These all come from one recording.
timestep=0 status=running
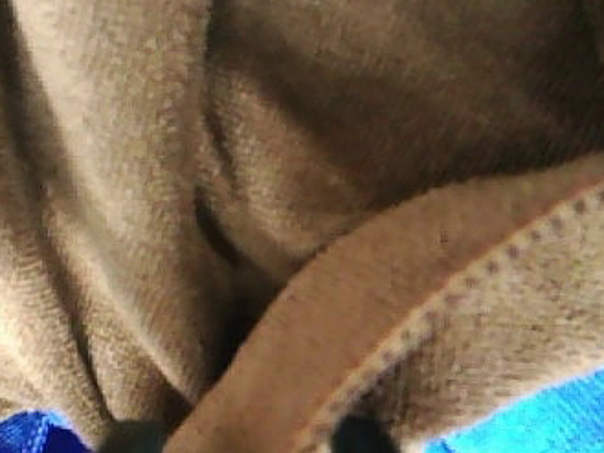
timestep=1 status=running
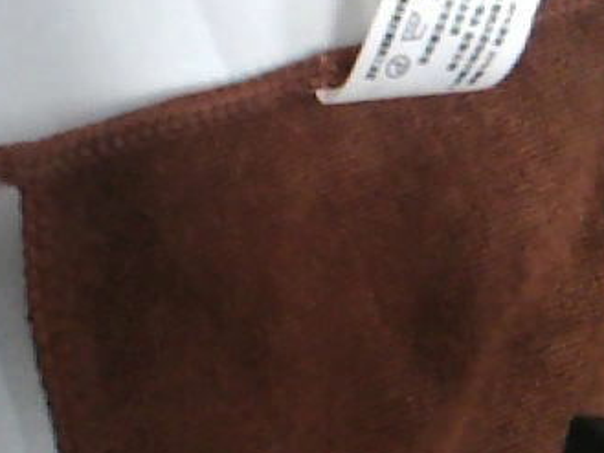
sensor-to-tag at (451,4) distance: 0.132 metres.
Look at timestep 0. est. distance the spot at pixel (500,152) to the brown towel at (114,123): 0.056 metres.
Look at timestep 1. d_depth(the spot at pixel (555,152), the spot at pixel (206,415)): 0.022 metres.
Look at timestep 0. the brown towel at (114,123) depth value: 0.134 metres.
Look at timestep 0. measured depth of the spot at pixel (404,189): 0.136 metres.
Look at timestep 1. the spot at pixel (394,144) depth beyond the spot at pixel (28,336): 0.020 metres.
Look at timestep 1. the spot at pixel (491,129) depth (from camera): 0.152 metres.
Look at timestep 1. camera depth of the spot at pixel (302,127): 0.138 metres.
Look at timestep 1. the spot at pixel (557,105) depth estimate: 0.156 metres.
